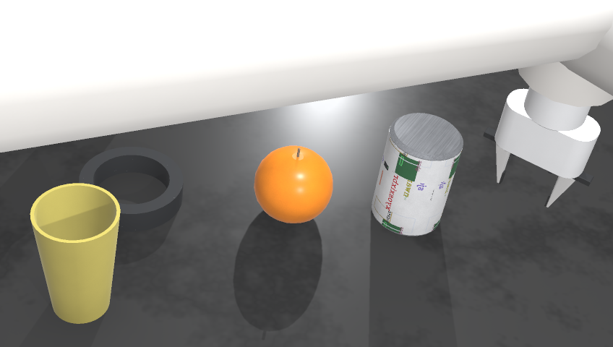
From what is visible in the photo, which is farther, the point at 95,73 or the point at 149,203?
the point at 149,203

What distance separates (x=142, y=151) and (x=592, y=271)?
0.484 metres

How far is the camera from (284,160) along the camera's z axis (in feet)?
2.793

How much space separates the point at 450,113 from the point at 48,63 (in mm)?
830

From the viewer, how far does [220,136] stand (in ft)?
3.224

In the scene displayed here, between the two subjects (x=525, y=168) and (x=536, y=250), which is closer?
(x=536, y=250)

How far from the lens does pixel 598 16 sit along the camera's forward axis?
1.816ft

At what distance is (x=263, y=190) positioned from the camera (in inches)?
33.56

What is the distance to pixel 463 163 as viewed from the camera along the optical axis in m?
1.002

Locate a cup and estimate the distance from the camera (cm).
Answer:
[77, 260], 69.5 cm

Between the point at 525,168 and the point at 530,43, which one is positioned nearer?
the point at 530,43

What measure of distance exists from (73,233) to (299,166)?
225mm

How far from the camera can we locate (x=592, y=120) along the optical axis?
0.709 metres

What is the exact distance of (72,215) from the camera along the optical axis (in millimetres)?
746

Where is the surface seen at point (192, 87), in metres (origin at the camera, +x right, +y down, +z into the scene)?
(-0.045, -0.034, 0.343)

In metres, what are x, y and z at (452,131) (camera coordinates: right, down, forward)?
(0.145, -0.042, 0.859)

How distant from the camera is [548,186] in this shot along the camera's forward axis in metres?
0.990

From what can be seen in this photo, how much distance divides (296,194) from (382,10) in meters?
0.448
